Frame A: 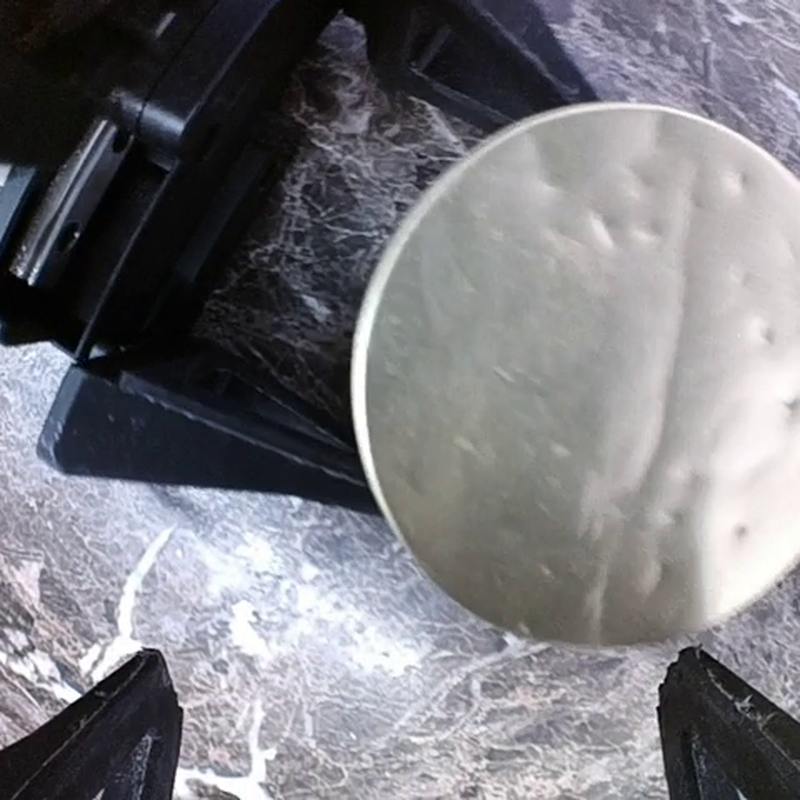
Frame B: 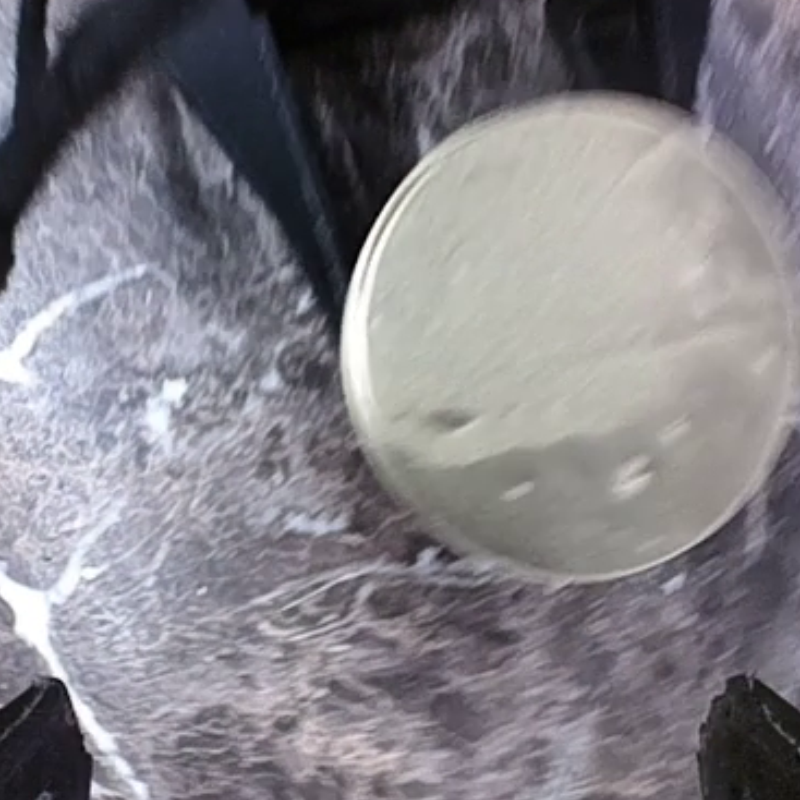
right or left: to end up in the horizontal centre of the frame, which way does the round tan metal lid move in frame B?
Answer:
Left
